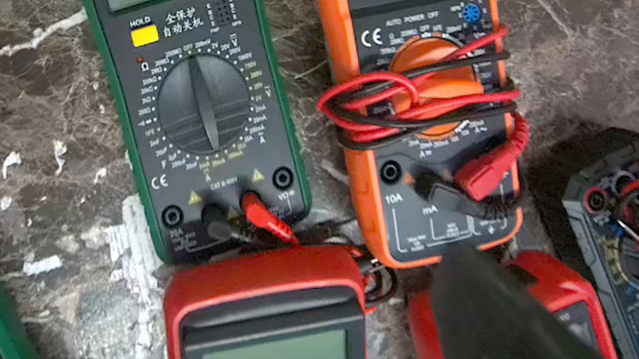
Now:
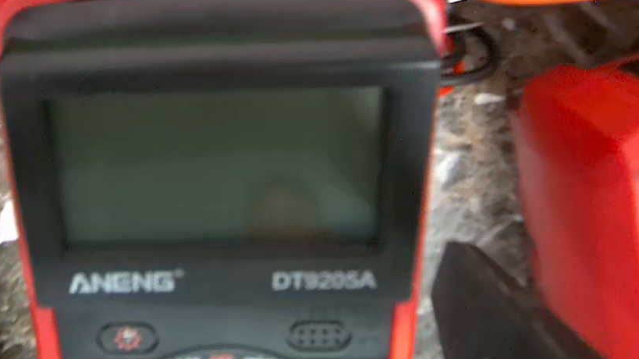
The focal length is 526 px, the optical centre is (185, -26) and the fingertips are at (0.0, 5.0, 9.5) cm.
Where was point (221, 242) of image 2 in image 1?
out of view
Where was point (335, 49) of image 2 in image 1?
[323, 315]
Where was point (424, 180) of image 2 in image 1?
out of view
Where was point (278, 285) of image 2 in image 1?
out of view
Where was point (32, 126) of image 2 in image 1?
out of view
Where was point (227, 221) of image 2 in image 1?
out of view
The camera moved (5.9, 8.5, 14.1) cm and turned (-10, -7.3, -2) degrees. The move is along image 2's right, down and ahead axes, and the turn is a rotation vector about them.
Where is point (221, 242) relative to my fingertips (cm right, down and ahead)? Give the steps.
Match in image 1: out of view, so can't triangulate
Depth by eye ≈ 10.2 cm
Right of the camera ≈ 0.7 cm
Down from the camera ≈ 4.9 cm
From the fingertips = (right, down, depth) − fingertips = (0.7, 4.9, 10.2) − (0.0, 5.0, 9.5) = (0.7, -0.1, 0.7) cm
Between the fingers? maybe
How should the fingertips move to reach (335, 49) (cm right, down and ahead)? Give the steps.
Match in image 1: (323, 315)
Lens distortion: small, but non-square pixels can throw off triangulation
Depth by eye ≈ 8.7 cm
Right of the camera = (x − centre x) × depth / focal length = (335 − 185) × 8.7 / 526 = 2.5 cm
Down from the camera = (y − centre y) × depth / focal length = (49 − (-26)) × 8.7 / 526 = 1.2 cm
From the fingertips = (right, down, depth) − fingertips = (2.5, 1.2, 8.7) − (0.0, 5.0, 9.5) = (2.5, -3.8, -0.8) cm
Between the fingers? no
